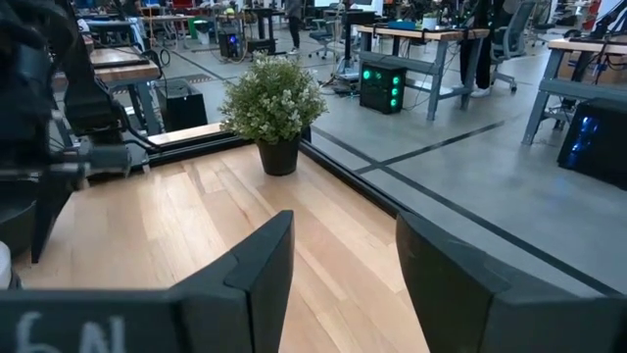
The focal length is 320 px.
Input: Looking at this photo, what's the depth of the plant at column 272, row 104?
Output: Maybe 20.5 inches.
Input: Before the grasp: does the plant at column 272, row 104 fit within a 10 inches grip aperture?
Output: yes
